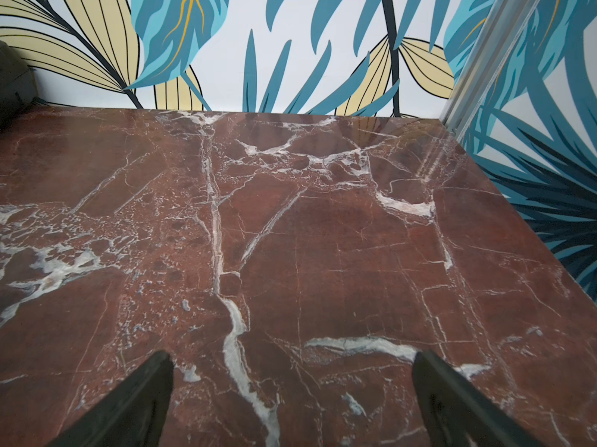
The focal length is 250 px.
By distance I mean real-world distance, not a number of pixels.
Q: Straight-line distance, point [389, 365] to point [371, 117]? A rough figure will do.
A: 0.35 meters
Q: Give me the depth of point [389, 365]. A rough figure will do.
A: 0.18 meters
Q: Find the distance between point [12, 176] and the camera. A rough figure will do.
A: 0.26 meters
Q: how much further back is point [371, 117] compared to point [363, 422]
A rough figure will do.
A: 0.25 meters
Q: please estimate depth for point [462, 250]
A rough figure will do.
A: 0.25 meters
Q: What's the camera's distance to point [545, 281]? A rough figure will do.
A: 0.23 meters
Q: Report the depth value at point [374, 314]. A rough figure will do.
A: 0.20 meters
